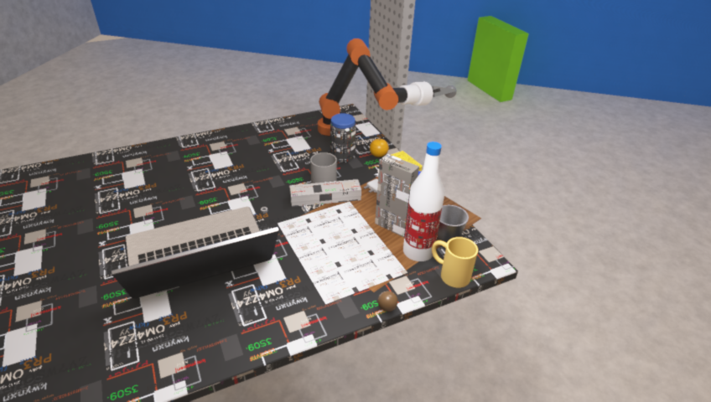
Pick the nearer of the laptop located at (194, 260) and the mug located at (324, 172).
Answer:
That's the laptop.
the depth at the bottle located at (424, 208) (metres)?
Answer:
Roughly 1.04 m.
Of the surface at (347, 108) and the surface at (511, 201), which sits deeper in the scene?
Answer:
That would be the surface at (511, 201).
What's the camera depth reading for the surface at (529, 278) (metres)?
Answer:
Looks like 2.35 m.
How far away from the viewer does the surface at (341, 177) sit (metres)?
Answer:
I'd estimate 1.41 m.
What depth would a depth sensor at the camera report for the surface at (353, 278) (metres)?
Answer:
Maybe 1.09 m.
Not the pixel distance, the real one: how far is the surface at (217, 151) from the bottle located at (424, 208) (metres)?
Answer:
0.77 m or so.
